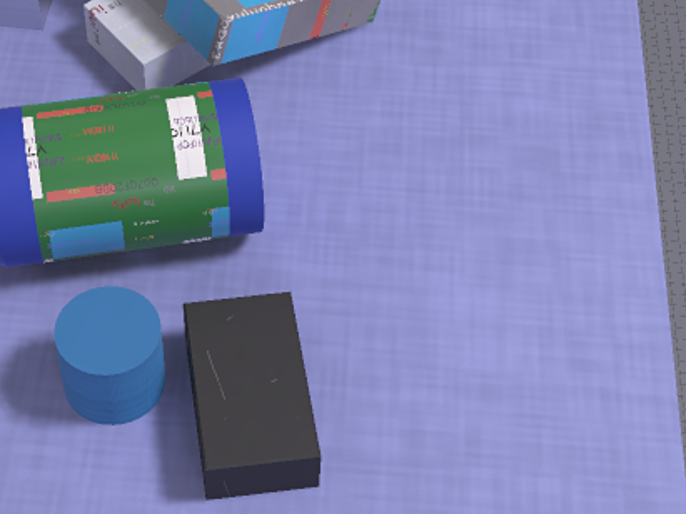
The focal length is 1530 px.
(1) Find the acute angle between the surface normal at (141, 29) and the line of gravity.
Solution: 0 deg
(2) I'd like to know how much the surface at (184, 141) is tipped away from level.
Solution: 24 deg
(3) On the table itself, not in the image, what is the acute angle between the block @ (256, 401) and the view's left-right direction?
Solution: 80 deg
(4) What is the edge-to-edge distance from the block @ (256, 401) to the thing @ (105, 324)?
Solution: 1.0 cm
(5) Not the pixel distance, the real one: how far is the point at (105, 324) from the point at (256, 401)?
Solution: 6.8 cm
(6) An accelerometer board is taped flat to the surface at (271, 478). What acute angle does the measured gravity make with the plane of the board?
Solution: 0 deg
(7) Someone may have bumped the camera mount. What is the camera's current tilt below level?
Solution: 53 deg
